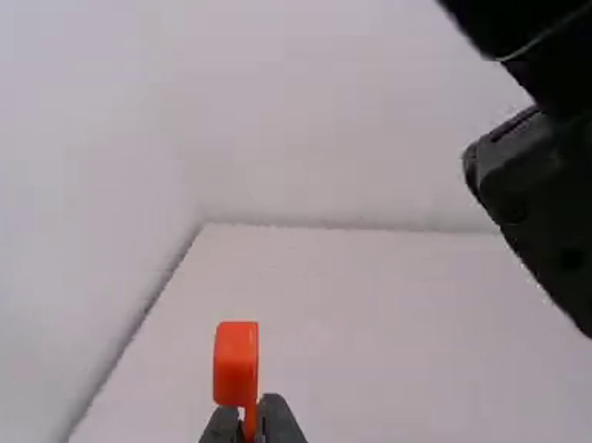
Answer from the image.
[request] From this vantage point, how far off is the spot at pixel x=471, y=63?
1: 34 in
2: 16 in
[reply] 1
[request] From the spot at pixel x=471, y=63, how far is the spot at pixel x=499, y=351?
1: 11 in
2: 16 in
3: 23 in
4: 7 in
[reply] 2
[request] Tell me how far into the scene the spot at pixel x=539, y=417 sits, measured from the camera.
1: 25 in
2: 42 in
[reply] 1
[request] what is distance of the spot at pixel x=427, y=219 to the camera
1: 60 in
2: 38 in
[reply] 2
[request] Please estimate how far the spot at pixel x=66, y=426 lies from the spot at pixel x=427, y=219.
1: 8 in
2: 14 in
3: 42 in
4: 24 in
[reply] 4
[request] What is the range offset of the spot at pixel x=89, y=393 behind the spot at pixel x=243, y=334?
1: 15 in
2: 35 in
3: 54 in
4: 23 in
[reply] 4
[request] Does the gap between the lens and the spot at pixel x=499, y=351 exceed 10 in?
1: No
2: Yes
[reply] 2
